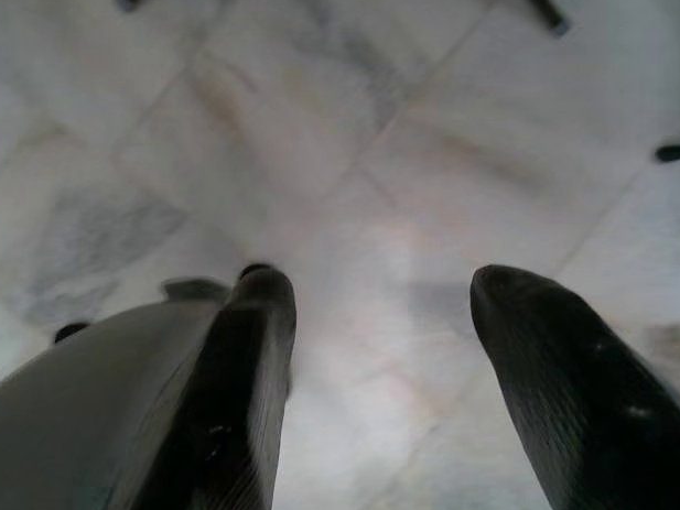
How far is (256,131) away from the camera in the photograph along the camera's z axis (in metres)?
0.626

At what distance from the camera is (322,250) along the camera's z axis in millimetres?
625

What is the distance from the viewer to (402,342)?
62.6 cm

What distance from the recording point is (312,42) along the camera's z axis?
2.073 feet

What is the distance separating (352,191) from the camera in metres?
0.629

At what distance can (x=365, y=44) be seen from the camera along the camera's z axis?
635 millimetres

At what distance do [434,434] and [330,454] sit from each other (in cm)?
15.0

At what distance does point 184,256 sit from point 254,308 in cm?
58.5

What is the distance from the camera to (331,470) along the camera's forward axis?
24.50 inches

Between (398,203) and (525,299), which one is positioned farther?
(398,203)

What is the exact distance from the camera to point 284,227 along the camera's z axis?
0.625m

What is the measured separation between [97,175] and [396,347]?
0.487 meters

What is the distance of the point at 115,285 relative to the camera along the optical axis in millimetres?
617

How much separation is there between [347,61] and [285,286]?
61.7 centimetres

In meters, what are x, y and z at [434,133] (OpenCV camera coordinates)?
(0.136, -0.174, 0.636)

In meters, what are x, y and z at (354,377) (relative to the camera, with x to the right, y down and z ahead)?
(0.020, 0.172, 0.623)

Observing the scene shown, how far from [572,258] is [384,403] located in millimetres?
344

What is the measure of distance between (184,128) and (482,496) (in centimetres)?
67.0

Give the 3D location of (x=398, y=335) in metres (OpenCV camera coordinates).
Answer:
(0.082, 0.113, 0.626)

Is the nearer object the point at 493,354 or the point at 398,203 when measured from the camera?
the point at 493,354
